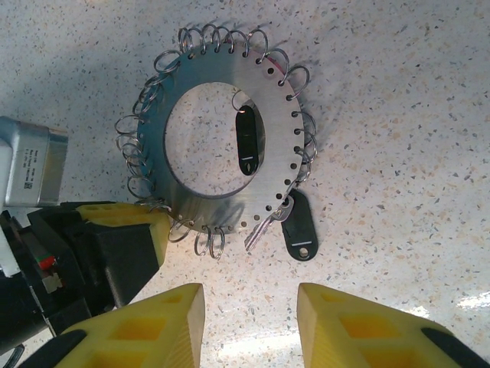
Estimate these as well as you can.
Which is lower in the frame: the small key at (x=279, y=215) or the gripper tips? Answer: The gripper tips.
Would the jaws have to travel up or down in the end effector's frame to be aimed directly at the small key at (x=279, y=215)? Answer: Down.
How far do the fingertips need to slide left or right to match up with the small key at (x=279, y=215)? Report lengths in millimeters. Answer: Right: 21 mm.
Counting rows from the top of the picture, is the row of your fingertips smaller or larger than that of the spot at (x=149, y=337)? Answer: Smaller.
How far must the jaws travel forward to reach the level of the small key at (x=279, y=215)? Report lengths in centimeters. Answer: Approx. 11 cm.
